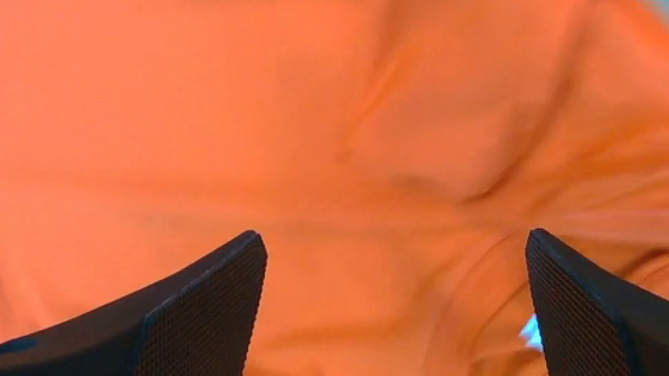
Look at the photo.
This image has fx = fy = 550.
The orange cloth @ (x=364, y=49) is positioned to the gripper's left.
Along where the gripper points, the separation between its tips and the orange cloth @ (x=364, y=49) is 11.5 centimeters.
